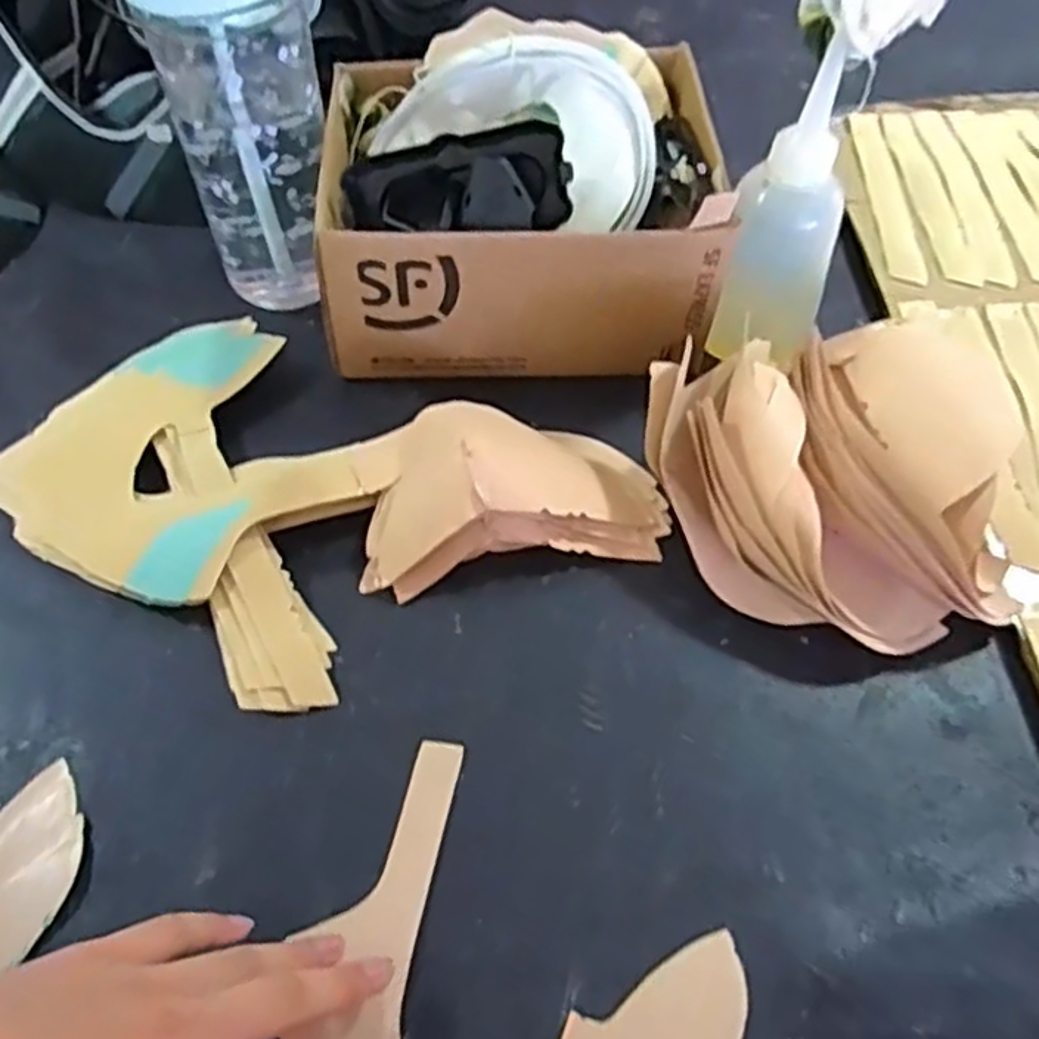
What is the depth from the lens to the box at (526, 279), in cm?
49.1
